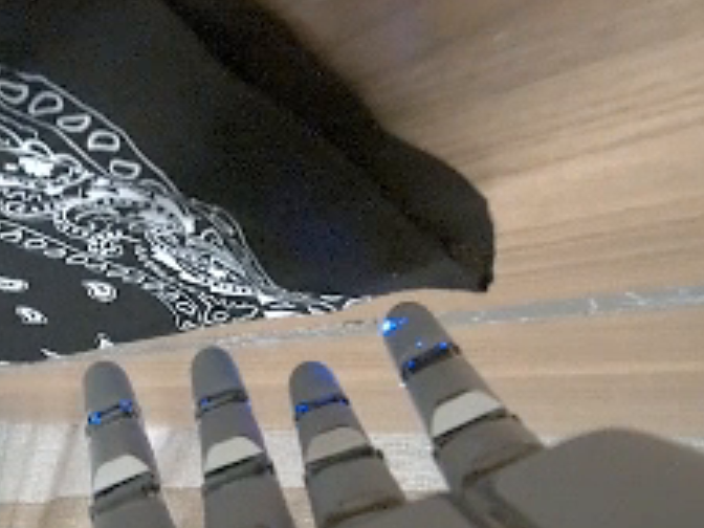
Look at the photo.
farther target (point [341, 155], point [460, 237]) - point [460, 237]
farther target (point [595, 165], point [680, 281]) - point [680, 281]
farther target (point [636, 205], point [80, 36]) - point [636, 205]
